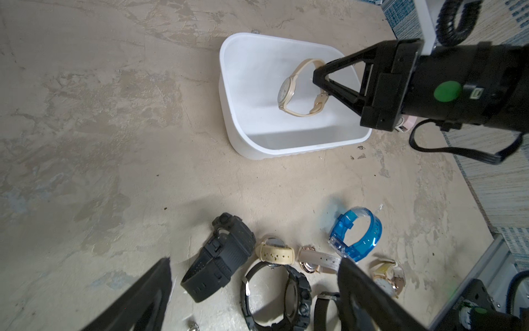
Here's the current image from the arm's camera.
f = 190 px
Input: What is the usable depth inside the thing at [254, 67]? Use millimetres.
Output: 63
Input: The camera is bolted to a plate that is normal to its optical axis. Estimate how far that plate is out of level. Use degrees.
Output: 29
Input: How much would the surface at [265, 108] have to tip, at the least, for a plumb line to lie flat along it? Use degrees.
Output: 88
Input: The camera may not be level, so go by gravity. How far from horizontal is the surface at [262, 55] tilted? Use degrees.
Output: 83
